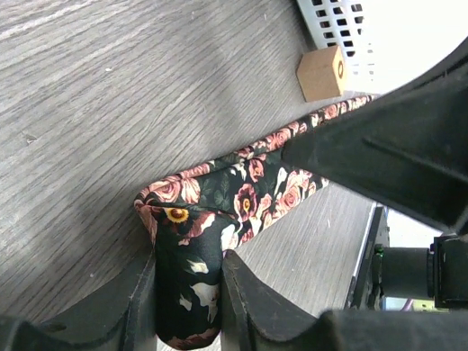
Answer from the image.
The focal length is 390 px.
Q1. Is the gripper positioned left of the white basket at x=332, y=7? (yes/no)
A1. yes

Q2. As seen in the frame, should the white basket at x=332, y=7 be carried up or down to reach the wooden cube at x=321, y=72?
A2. down

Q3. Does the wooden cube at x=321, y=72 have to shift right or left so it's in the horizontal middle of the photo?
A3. left

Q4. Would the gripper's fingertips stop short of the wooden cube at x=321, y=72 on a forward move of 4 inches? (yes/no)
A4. yes

